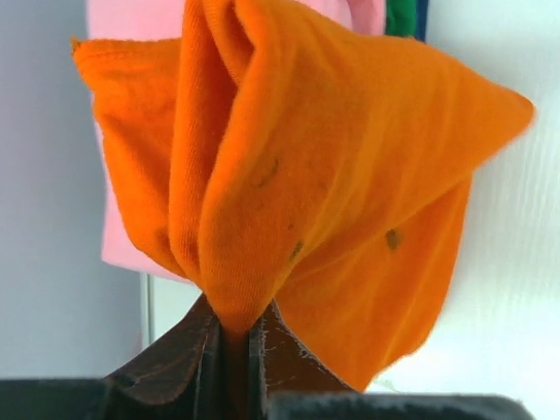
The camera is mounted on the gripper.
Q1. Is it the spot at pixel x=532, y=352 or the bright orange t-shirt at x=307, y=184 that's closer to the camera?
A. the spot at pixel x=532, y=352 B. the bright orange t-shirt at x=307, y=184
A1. B

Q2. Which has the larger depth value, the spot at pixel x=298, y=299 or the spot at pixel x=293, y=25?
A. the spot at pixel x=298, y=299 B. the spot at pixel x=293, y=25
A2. A

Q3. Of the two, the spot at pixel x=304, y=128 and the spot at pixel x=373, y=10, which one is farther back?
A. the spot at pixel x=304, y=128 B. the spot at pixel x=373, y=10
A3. B

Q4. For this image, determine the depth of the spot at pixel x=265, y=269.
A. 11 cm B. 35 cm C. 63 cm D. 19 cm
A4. A

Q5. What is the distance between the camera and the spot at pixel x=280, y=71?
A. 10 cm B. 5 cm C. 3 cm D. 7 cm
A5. A

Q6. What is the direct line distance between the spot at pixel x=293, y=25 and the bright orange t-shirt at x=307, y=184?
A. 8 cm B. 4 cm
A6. B

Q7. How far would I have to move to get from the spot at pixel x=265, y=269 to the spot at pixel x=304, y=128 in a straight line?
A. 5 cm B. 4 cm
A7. B

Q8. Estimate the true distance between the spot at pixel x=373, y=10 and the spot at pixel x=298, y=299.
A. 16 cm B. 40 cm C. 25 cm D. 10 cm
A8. A

